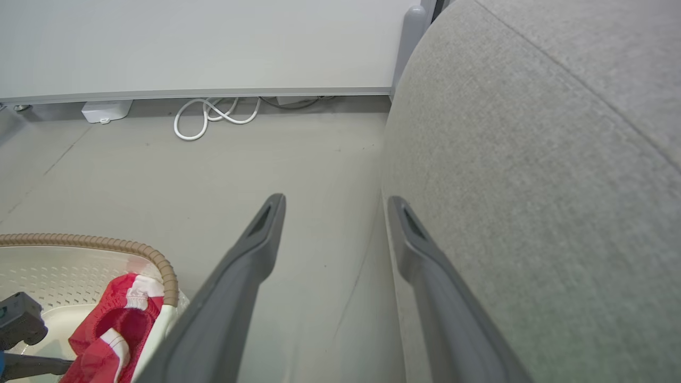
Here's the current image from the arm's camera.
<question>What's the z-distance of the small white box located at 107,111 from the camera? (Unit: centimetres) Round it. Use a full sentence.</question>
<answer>In this image, the depth of the small white box located at 107,111 is roughly 61 centimetres.</answer>
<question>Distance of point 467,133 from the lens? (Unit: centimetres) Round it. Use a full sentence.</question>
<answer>Seen from the camera, point 467,133 lies at a depth of 15 centimetres.</answer>
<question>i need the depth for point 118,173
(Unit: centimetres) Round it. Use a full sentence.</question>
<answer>From the viewpoint of this photo, point 118,173 is 52 centimetres away.</answer>
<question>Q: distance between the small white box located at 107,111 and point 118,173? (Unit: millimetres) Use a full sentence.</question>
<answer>The segment joining the small white box located at 107,111 and point 118,173 has a length of 216 millimetres.</answer>
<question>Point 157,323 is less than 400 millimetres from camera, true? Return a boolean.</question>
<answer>True</answer>
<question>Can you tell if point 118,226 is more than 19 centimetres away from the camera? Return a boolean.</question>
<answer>True</answer>
